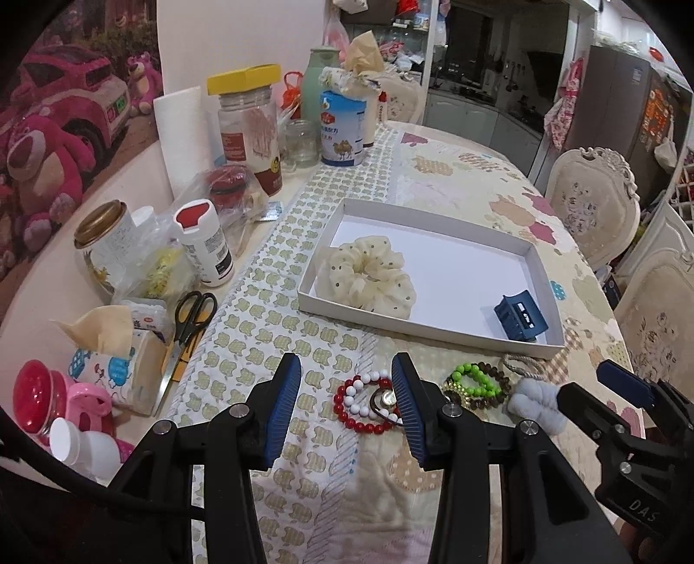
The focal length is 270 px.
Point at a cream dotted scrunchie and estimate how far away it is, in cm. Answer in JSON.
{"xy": [367, 277], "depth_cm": 31.1}
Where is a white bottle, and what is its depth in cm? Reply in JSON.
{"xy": [201, 245], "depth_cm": 27.3}
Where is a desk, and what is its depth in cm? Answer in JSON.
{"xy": [469, 174], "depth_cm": 59.9}
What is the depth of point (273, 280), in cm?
33.9
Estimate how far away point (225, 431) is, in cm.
6.5
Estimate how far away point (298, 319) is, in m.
0.301
